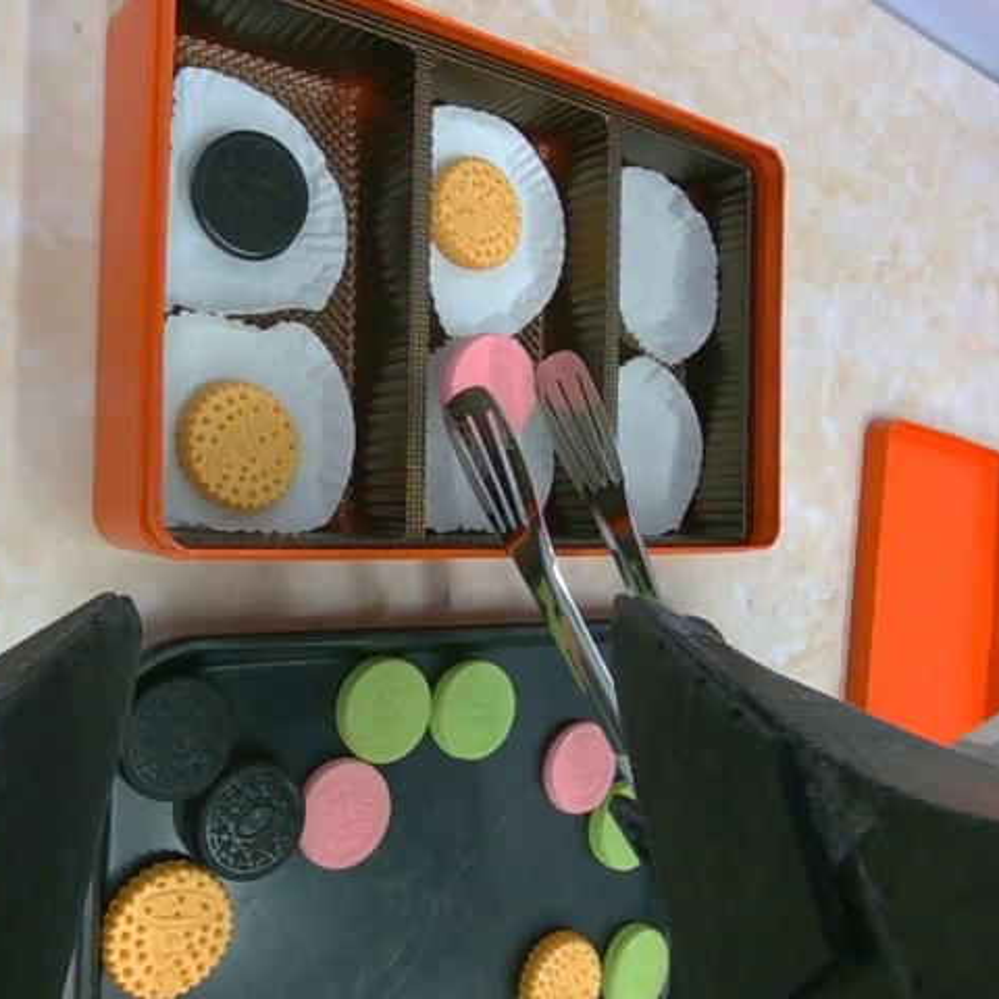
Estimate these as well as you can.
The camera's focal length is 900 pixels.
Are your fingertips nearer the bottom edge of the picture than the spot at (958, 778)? No.
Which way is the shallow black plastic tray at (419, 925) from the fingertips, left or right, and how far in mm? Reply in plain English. Around 22 millimeters right.
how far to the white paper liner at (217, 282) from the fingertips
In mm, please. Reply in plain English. Distance is 219 millimeters.
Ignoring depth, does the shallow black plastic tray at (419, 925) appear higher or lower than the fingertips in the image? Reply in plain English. In the image, the shallow black plastic tray at (419, 925) appears lower than the fingertips.
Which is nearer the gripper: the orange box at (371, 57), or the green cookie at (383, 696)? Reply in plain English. That's the green cookie.
